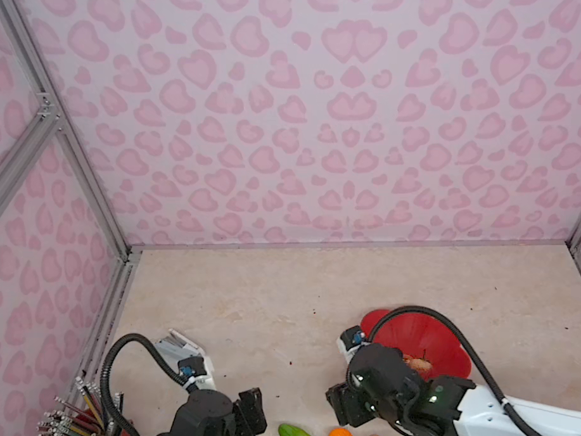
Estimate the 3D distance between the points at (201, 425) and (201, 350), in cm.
46.1
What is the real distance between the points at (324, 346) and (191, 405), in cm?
49.2
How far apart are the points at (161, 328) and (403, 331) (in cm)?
54.4
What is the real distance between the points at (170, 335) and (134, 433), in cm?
47.9
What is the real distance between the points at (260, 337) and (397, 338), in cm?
30.6
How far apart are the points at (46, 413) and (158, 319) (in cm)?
37.2
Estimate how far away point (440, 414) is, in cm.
58.0
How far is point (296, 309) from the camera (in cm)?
110.6
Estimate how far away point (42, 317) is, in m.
0.946
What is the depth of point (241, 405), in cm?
69.0
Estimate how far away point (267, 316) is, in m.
1.095
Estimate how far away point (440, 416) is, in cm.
57.8
